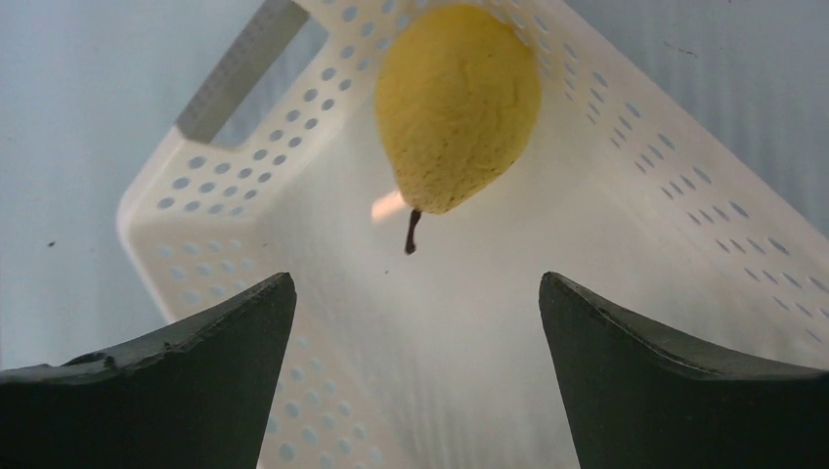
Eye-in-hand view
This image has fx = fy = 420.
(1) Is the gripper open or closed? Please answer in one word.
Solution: Open
(2) What's the lateral misalignment of the yellow fruit at (458, 103) relative to the jaws, in inches?
Solution: right by 0.6 in
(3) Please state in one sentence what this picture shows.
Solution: The picture shows a yellow, pear-like object with a dark stem inside a white perforated basket, viewed between two dark gripper fingers.
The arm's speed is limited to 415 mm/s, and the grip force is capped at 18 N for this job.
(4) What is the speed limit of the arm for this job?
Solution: The arm's speed limit is 415 mm/s.
(5) The gripper must shift which way to line up with the white basket at (196, 181), left or right?
Solution: left
(6) remaining fingertip advance to the white basket at (196, 181), in inches?
Solution: 3.0 in
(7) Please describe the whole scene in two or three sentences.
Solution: A white basket with rows of small holes in its sides and a handle opening rests on a pale grey-blue surface. A rounded yellow object with a short dark stem, resembling a pear, lies inside it near one end. Two dark gripper fingers extend into view from the lower corners of the image.
